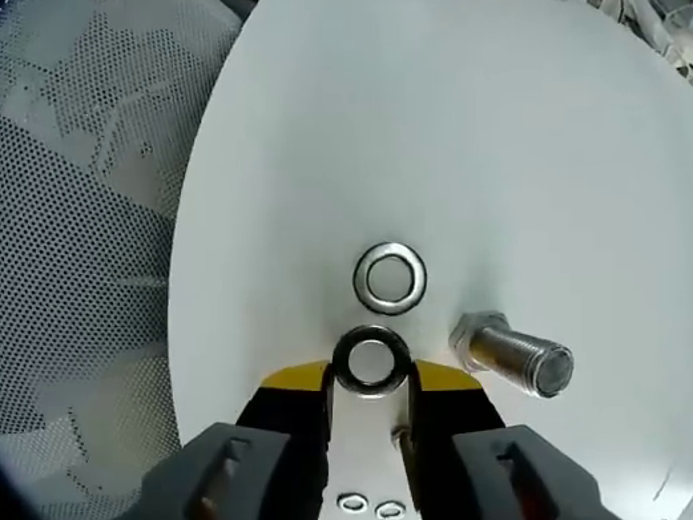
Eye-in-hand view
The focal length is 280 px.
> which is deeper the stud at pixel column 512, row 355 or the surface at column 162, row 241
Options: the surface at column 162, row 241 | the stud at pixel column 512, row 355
the surface at column 162, row 241
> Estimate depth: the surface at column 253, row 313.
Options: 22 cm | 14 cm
14 cm
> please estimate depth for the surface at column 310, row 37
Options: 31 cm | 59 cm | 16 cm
16 cm
